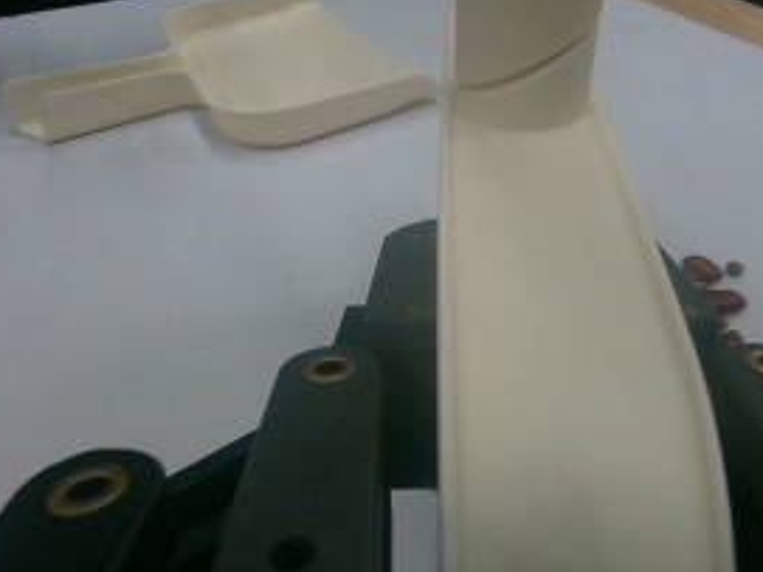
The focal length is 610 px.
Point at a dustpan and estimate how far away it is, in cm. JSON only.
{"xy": [266, 63], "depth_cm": 34.5}
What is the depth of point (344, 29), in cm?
37.7
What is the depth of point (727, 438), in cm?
7.1
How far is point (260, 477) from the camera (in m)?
0.058
